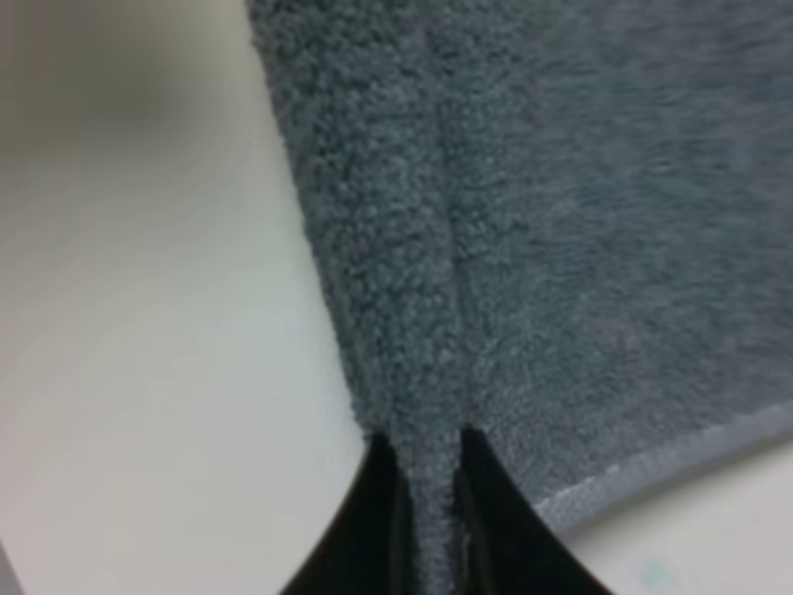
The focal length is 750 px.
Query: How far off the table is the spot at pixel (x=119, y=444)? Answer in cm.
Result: 0.0 centimeters.
